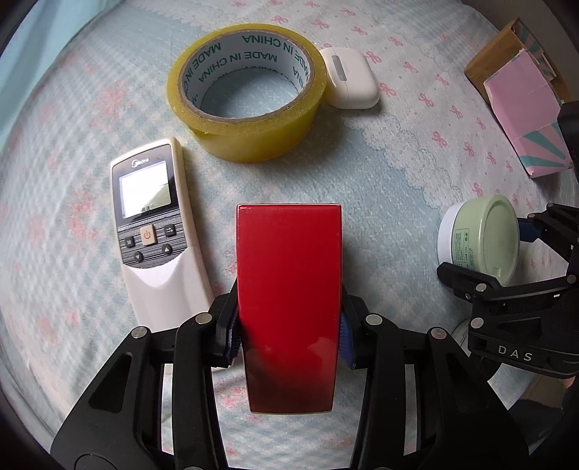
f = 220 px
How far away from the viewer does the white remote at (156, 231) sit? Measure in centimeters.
11.7 centimetres
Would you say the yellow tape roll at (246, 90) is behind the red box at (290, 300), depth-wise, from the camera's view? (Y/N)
Y
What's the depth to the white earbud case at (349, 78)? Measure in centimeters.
13.0 centimetres
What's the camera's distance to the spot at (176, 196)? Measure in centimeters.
12.1 centimetres
